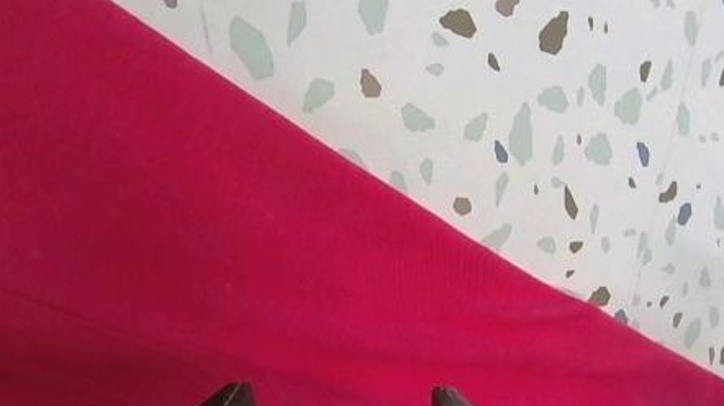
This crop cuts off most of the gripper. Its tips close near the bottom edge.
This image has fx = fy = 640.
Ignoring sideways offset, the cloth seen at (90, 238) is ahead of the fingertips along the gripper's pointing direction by 0.054 meters.
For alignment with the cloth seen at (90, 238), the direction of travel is left.
